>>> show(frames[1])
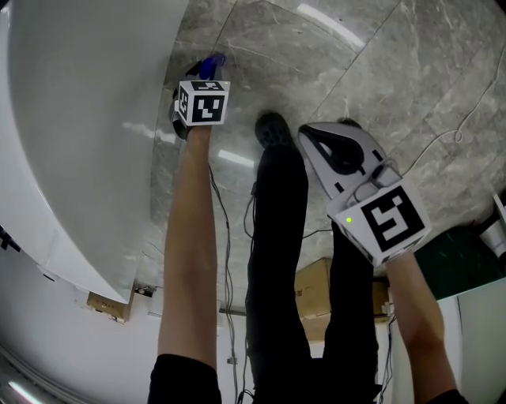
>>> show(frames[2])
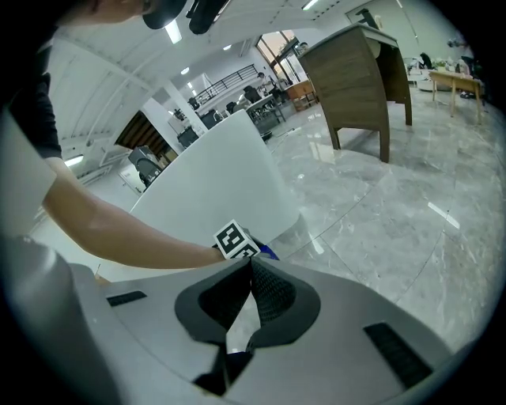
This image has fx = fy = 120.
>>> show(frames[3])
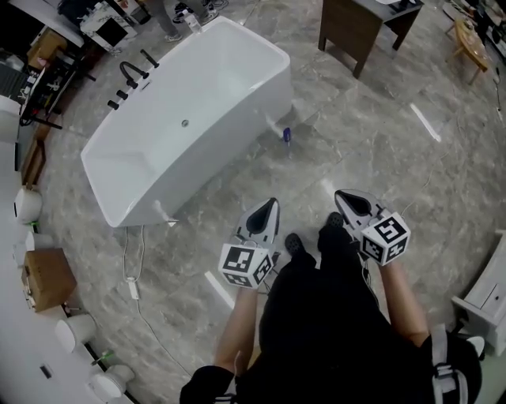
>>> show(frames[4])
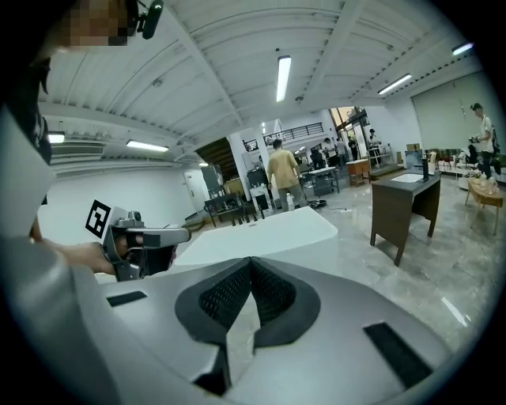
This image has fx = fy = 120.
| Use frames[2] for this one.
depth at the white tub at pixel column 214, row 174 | 39.3 cm. |
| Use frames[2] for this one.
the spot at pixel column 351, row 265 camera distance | 33.6 cm. |
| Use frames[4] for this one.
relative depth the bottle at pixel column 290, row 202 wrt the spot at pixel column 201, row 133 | -182.7 cm. |
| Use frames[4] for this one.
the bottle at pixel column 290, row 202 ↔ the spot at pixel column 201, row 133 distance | 347.3 cm. |
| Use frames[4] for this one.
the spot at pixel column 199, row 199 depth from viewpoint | 560.6 cm. |
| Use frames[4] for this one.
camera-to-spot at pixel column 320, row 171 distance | 305.4 cm. |
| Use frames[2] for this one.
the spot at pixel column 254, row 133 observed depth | 39.5 cm. |
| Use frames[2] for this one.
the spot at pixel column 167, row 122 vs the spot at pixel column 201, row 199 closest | The spot at pixel column 201, row 199. |
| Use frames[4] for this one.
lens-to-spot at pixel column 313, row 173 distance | 313.3 cm. |
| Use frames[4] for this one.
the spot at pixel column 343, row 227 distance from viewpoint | 159.6 cm. |
